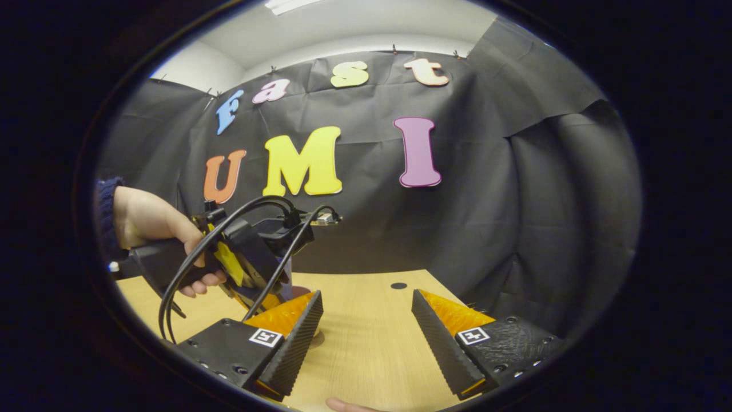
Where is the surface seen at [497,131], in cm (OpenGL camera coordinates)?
(51.7, 36.2, -53.5)

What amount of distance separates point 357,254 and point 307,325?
0.573 metres

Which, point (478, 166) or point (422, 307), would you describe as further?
point (478, 166)

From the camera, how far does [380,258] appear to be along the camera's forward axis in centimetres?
65.1

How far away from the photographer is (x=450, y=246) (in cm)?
60.9

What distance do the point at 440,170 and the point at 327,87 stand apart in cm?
72.2

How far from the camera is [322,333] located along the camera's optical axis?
27.7 centimetres

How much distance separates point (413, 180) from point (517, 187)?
16.09 inches

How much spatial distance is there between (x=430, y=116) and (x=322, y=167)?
1.557ft

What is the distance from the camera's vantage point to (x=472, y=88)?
55.5 centimetres

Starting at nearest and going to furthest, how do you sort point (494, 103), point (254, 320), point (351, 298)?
point (254, 320) → point (351, 298) → point (494, 103)

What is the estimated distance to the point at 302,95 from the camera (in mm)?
724

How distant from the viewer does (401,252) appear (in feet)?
2.104

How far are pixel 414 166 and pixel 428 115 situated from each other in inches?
10.12

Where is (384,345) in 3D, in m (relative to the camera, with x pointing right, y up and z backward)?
(0.027, -0.270, -0.240)

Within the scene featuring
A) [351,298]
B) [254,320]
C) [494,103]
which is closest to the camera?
[254,320]

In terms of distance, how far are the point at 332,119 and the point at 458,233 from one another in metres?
0.713

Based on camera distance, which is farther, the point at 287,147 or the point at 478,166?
the point at 287,147

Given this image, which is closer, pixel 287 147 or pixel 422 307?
pixel 422 307

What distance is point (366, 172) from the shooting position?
2.072ft

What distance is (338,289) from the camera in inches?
20.06

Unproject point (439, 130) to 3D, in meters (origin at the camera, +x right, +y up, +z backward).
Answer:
(0.260, 0.338, -0.583)

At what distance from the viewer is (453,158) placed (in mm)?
581
